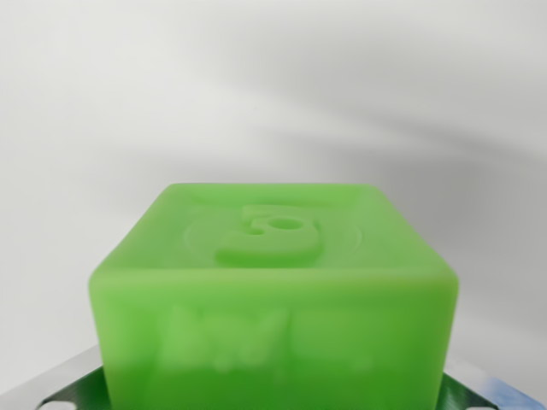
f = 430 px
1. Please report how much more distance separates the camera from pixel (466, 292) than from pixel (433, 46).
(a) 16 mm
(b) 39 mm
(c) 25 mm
b
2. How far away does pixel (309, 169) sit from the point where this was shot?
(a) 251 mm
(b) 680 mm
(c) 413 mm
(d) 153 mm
a
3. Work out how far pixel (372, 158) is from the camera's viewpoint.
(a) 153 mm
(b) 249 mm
b
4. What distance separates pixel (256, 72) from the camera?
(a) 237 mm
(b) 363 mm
a
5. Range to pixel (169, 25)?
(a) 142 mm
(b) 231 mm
b
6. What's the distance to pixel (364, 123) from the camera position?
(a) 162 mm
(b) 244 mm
b
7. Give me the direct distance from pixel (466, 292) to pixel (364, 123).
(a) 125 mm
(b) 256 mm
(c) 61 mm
a
